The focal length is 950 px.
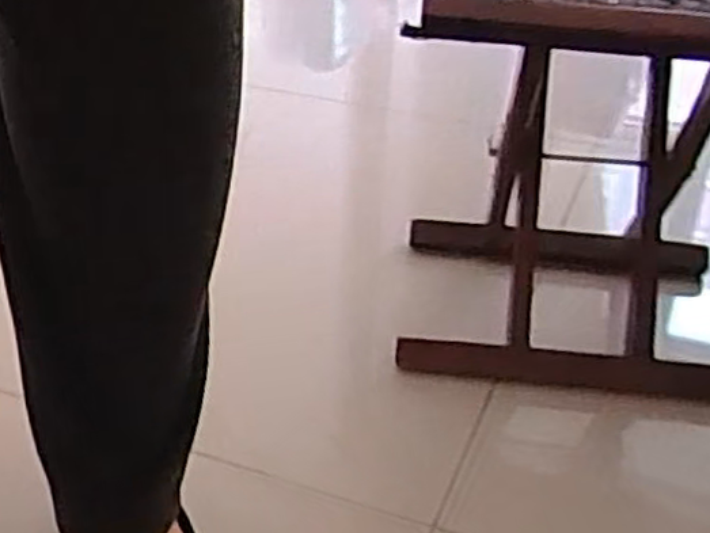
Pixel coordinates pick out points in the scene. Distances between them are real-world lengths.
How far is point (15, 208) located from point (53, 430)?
0.12m

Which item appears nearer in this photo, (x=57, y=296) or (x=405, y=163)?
(x=57, y=296)

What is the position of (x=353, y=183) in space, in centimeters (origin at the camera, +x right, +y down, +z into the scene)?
(-0.6, -23.4, 269.3)

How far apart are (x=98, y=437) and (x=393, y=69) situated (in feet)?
7.39

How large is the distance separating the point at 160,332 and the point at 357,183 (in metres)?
2.21

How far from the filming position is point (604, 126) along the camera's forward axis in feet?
7.60

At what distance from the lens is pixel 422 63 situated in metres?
2.58

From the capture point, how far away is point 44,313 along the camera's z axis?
0.50 metres

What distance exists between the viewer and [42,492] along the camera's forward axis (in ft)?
2.75

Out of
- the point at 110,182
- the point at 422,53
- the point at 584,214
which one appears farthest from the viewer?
the point at 422,53

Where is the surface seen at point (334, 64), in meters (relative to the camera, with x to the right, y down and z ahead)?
(-0.047, -0.455, 2.145)

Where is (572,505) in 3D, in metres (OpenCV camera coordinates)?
(0.242, 0.267, 1.080)

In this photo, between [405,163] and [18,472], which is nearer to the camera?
[18,472]

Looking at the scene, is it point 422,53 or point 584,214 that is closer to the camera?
point 584,214

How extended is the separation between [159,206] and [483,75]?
202.6cm

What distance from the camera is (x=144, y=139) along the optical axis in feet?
1.47

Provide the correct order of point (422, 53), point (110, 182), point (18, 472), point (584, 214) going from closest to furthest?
point (110, 182)
point (18, 472)
point (584, 214)
point (422, 53)

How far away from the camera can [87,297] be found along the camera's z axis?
19.18 inches

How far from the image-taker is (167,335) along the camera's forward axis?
50.2cm

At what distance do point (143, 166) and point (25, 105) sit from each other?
65 millimetres

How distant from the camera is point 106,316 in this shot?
0.49 metres

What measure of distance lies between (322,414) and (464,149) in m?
0.91

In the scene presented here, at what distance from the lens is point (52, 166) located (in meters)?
0.47
